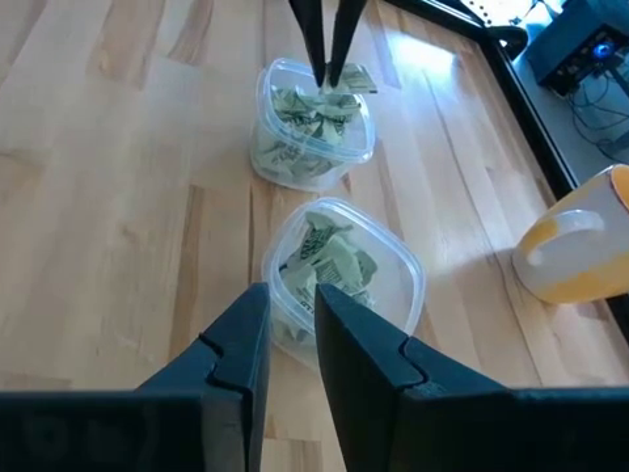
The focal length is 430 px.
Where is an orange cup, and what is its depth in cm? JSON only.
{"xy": [611, 243], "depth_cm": 29.5}
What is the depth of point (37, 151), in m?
0.262
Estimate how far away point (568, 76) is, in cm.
294.5
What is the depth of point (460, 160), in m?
0.441
